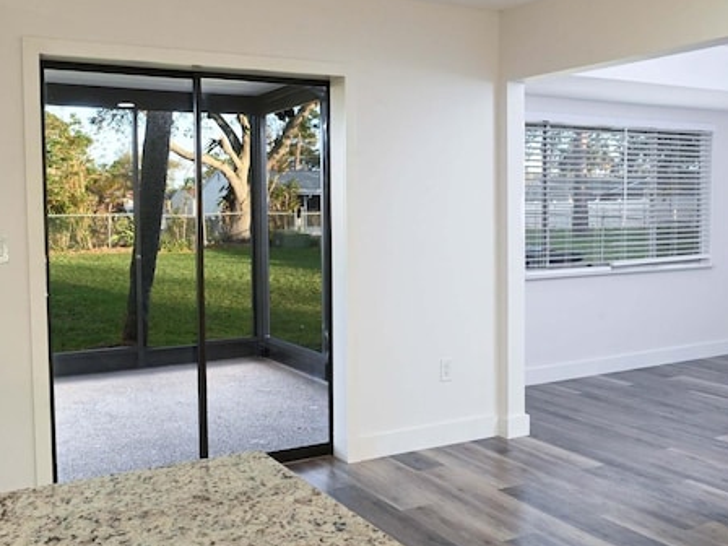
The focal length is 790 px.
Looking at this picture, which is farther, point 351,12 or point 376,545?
point 351,12

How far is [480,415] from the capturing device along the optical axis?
15.9 feet

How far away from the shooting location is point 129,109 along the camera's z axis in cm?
389

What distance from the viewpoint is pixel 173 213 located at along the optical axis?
4040mm

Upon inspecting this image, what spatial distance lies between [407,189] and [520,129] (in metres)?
0.89

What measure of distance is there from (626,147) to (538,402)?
2446mm

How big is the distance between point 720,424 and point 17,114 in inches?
176

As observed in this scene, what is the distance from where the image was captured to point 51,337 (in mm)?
3746

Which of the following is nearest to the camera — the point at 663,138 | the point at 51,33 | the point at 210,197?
the point at 51,33

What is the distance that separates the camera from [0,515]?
4.25 feet

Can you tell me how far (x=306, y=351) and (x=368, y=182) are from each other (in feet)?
3.38

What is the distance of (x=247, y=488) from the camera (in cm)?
140

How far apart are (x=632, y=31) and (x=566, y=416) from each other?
8.43ft

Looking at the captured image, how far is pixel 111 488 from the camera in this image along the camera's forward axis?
55.4 inches

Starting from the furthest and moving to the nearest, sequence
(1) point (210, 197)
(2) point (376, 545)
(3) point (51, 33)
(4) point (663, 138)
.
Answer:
(4) point (663, 138)
(1) point (210, 197)
(3) point (51, 33)
(2) point (376, 545)

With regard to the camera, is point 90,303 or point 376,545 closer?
point 376,545

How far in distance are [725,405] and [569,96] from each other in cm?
255

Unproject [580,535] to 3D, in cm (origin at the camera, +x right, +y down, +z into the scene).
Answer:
(92, 111, 340)

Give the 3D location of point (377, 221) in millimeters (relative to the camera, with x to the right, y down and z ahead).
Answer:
(77, -285, 4392)

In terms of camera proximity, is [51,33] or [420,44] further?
[420,44]

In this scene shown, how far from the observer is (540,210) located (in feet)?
20.6

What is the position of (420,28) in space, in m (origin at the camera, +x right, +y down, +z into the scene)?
(0.32, -1.39, 4.46)

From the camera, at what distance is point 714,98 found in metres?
6.45
